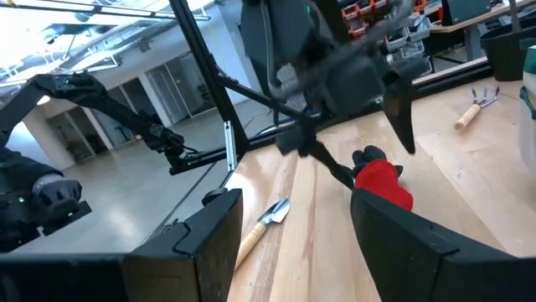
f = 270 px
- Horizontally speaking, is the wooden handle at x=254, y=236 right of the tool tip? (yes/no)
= No.
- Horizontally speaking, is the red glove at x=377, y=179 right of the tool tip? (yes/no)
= Yes.
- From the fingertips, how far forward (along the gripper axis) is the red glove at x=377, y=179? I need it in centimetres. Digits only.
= 19.9
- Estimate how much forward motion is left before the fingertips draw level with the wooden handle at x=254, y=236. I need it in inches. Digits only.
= 9.3
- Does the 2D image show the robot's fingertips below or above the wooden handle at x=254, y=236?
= Above.
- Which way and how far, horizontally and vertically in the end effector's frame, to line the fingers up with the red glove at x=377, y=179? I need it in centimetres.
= right: 12.0, down: 9.0
